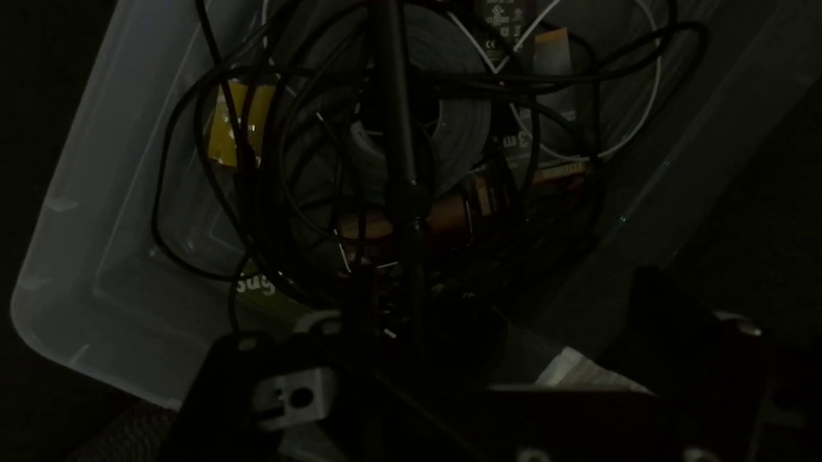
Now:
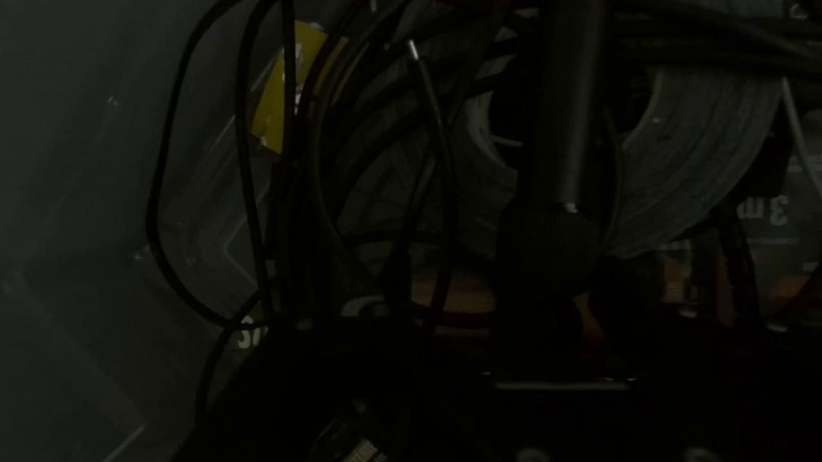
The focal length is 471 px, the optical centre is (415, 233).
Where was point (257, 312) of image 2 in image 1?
[250, 267]
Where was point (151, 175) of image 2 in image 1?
[153, 201]
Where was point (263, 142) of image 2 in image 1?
[220, 161]
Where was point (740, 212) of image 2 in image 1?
[505, 144]
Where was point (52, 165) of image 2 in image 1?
[108, 214]
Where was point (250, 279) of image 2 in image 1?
[234, 248]
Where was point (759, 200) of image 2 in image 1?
[512, 136]
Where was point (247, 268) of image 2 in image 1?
[230, 242]
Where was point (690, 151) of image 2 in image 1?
[461, 137]
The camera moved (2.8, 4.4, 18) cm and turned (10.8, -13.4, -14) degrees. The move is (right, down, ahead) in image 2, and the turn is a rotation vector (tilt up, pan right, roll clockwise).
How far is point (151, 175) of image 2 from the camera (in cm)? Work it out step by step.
Same point in image 1: (153, 201)
Lens distortion: small
Without the rotation = (153, 201) rotated by (-10.8, 13.4, 14) degrees = (286, 244)
Shift in x = 286 - 151 = 135 px
Pixels from centre = 286 - 415 = -129 px
Depth = (focal length * move right - pixels from centre * move ahead) / shift = (471 * 2.8 - (-129) * 18) / 135 = (1318.8 - (-2322)) / 135 = 3640.8 / 135 = 27.0 cm
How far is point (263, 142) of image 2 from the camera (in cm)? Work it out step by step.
Same point in image 1: (220, 161)
Lens distortion: small
Without the rotation = (220, 161) rotated by (-10.8, 13.4, 14) degrees = (352, 223)
Shift in x = 352 - 263 = 89 px
Pixels from centre = 352 - 415 = -63 px
Depth = (focal length * move right - pixels from centre * move ahead) / shift = (471 * 2.8 - (-63) * 18) / 89 = (1318.8 - (-1134)) / 89 = 2452.8 / 89 = 27.6 cm
